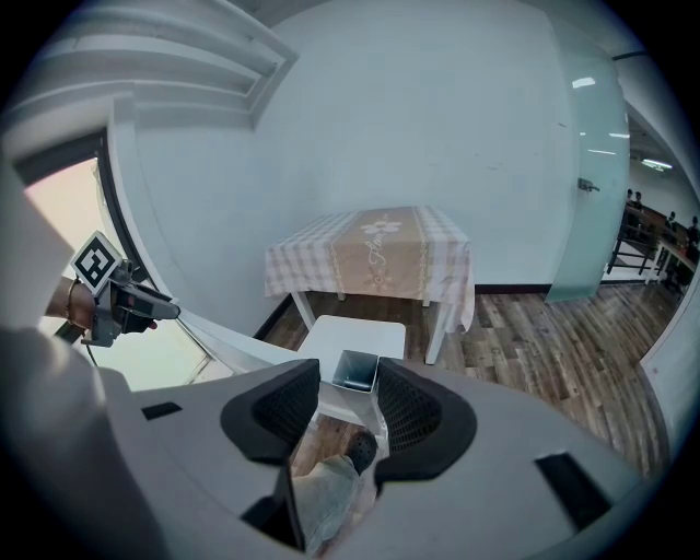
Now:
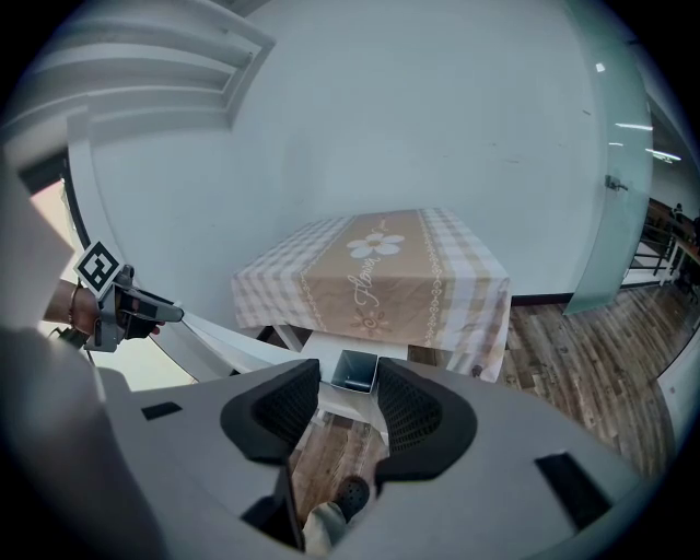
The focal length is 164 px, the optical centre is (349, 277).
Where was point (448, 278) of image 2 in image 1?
[430, 241]
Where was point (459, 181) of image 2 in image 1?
[447, 184]
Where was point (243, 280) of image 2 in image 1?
[278, 252]
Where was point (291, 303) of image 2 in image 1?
[318, 268]
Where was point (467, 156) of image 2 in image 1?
[453, 165]
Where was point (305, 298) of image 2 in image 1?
[331, 262]
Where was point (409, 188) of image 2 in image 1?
[406, 190]
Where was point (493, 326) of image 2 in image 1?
[465, 278]
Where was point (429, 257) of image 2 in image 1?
[418, 232]
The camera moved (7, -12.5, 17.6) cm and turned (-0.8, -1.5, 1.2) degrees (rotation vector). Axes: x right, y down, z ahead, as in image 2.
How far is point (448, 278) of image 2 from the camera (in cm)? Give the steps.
Same point in image 1: (430, 241)
Lens distortion: too large to triangulate
Depth by eye ~ 28.9 cm
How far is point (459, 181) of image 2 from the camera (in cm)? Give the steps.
Same point in image 1: (447, 184)
Lens distortion: too large to triangulate
Depth by eye ~ 68.2 cm
